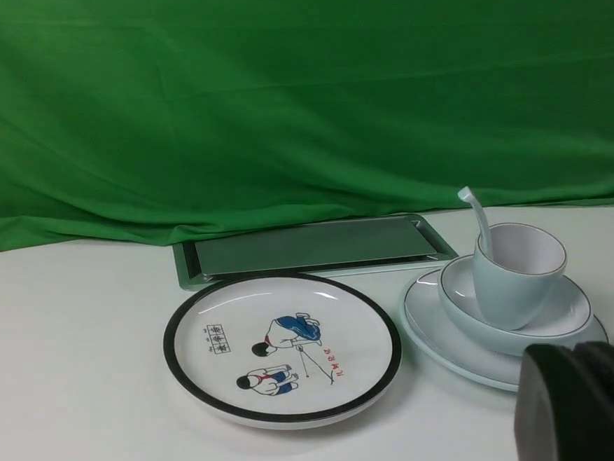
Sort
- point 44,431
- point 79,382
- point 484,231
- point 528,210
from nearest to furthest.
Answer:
1. point 44,431
2. point 79,382
3. point 484,231
4. point 528,210

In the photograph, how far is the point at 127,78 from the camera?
24.26 inches

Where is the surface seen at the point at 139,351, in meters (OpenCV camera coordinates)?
(-0.136, 0.098, 0.520)

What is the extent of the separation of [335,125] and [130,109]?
0.706 feet

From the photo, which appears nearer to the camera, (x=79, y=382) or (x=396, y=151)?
(x=79, y=382)

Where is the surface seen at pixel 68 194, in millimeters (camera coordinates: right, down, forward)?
(-243, -37, 655)

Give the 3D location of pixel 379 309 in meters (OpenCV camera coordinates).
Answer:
(0.063, 0.069, 0.550)

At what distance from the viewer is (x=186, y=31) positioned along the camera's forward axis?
60.9 cm

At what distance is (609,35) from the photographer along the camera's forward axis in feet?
2.390

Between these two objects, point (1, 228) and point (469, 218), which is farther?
point (469, 218)

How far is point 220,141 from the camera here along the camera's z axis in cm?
66.6

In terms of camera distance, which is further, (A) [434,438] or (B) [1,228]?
(B) [1,228]

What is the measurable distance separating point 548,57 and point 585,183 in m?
0.195

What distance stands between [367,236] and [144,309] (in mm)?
261

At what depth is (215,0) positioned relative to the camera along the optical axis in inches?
23.75

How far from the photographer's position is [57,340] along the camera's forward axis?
20.74 inches

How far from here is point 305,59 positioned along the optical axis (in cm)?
65.1

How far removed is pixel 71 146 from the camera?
63.5cm

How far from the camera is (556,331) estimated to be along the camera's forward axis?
54.0 centimetres

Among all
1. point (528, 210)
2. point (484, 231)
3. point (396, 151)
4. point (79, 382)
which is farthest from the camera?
point (528, 210)

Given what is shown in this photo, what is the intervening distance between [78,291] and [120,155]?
147 mm

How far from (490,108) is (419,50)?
0.394ft

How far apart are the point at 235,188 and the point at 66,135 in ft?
0.580
